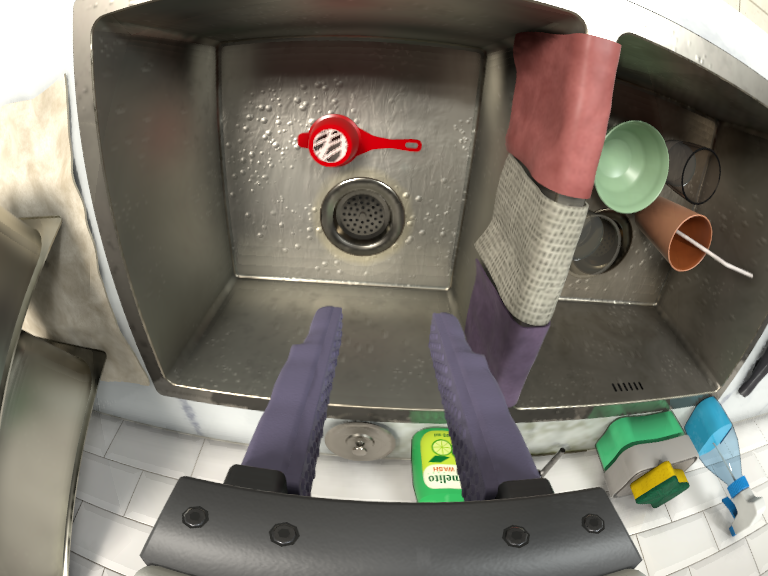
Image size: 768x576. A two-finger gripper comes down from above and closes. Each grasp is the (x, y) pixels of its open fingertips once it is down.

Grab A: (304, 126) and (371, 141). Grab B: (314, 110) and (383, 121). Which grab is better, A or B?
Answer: A

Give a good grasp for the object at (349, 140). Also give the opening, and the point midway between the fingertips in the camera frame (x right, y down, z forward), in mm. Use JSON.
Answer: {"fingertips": [[333, 173], [347, 107]], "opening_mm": 86, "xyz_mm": [-54, -181, 435]}

